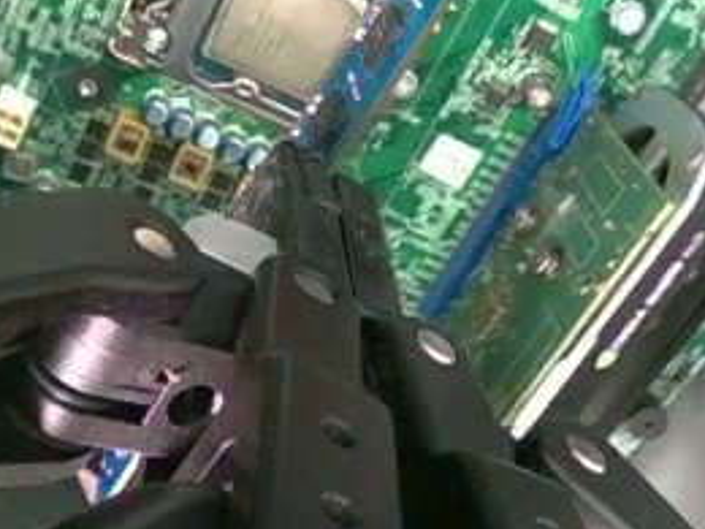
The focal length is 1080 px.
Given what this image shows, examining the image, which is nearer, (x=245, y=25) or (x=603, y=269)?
(x=603, y=269)

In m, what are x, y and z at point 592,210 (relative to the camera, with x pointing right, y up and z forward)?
(0.053, 0.012, 0.248)

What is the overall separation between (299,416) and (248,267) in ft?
0.144

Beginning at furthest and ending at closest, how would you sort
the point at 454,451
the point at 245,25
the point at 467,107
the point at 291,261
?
the point at 467,107 > the point at 245,25 > the point at 291,261 > the point at 454,451

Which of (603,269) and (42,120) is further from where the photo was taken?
(42,120)

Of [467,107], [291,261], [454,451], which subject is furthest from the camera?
[467,107]

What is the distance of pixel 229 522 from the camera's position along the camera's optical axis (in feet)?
0.285

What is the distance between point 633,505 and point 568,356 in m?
0.117

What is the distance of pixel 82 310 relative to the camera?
0.351 ft

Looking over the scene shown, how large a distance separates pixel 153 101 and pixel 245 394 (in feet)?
0.598

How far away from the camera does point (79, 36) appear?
0.886ft

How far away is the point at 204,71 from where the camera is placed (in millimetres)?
271

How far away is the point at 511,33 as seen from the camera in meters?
0.278

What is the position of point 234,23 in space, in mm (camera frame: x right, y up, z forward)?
(-29, 60, 265)

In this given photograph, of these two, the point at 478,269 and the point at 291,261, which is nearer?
the point at 291,261

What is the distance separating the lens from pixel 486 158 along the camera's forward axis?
0.963 ft

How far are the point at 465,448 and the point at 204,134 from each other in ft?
0.583

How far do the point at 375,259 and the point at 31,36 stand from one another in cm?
15.5

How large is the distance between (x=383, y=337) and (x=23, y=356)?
0.046 metres

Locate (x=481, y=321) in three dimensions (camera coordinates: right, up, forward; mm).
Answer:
(32, -14, 276)

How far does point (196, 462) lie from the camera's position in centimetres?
10.9

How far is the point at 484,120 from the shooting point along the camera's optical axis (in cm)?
28.8

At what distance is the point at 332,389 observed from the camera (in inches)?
4.03
